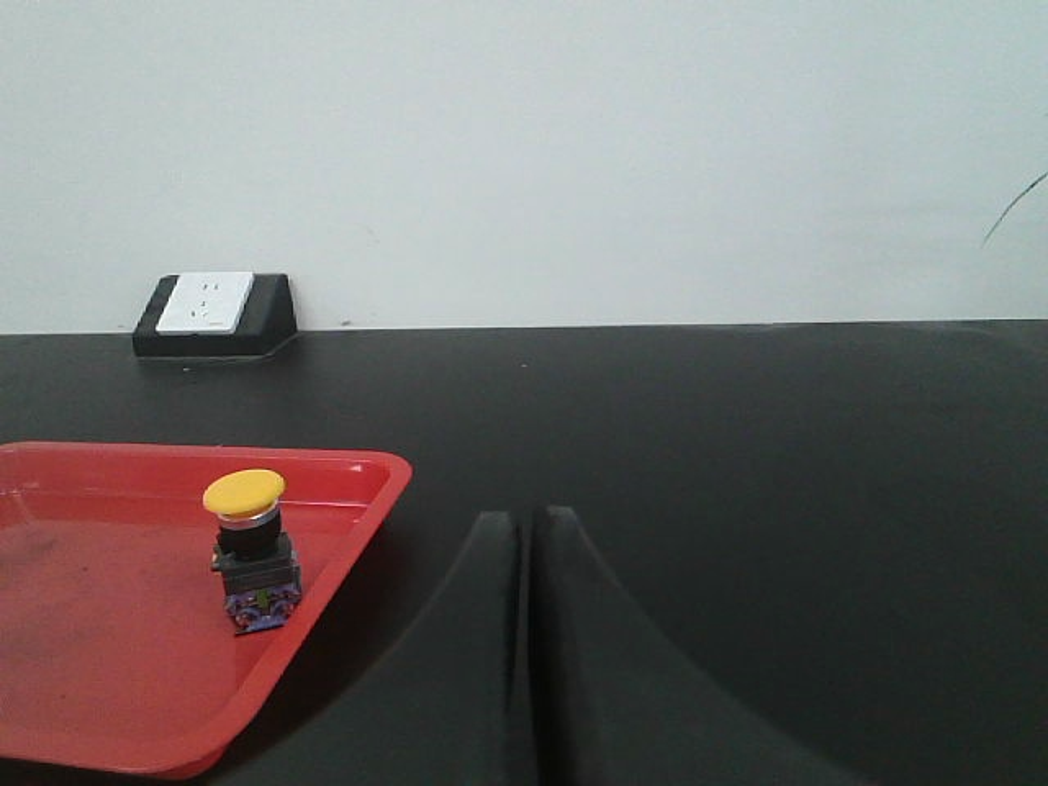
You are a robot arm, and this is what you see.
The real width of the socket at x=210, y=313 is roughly 9 cm.
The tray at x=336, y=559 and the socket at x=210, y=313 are 53 cm apart.
